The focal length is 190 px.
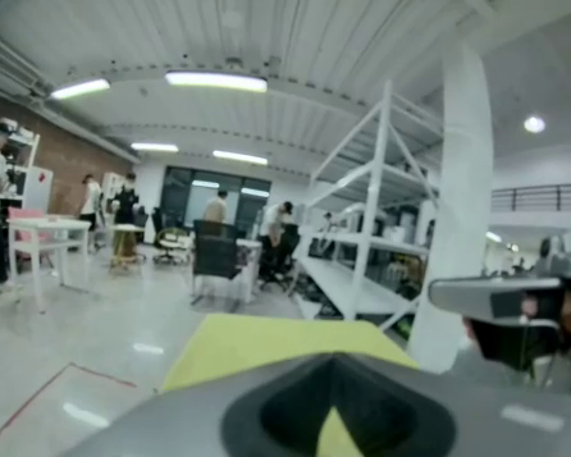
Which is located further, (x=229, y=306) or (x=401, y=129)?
(x=229, y=306)

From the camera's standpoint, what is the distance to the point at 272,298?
102.51 inches

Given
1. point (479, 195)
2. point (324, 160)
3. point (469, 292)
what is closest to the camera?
point (469, 292)

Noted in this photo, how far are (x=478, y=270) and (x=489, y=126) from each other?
93.4 cm

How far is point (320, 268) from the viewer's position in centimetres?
218.8

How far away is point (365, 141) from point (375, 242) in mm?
1007

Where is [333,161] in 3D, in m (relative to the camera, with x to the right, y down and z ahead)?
(0.506, -0.748, 2.069)

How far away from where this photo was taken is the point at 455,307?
10.4 cm

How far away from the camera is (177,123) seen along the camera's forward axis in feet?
12.588

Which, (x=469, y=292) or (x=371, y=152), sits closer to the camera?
(x=469, y=292)

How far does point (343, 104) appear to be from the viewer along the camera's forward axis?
90.76 inches

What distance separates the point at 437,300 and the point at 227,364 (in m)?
0.442

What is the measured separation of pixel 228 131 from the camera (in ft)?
13.093

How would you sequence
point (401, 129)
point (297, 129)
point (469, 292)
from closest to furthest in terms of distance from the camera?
point (469, 292) < point (401, 129) < point (297, 129)

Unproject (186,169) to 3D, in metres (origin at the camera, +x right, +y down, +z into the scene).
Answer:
(-2.782, -1.665, 5.321)

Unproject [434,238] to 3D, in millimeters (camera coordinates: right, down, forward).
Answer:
(844, 35, 898)

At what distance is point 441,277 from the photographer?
79.0 centimetres

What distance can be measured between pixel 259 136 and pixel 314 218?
2477 mm

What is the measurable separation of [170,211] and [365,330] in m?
5.898

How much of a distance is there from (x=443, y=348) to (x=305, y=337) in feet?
2.923

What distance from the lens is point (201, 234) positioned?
2011mm

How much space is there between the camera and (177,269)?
3.428 meters

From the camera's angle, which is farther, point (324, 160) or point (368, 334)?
point (324, 160)
